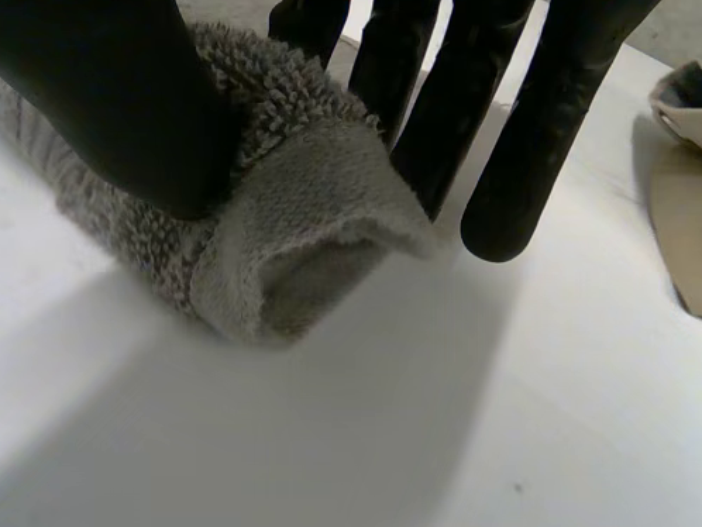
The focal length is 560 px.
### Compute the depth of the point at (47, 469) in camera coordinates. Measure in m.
Maybe 0.098 metres.

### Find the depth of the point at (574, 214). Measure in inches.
The point at (574, 214) sits about 9.3 inches away.

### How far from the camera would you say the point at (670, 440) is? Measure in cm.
It's about 16.2 centimetres away.

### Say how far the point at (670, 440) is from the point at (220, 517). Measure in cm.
approx 12.9 centimetres

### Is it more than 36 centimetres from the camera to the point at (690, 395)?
no

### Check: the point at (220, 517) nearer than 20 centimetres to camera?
yes

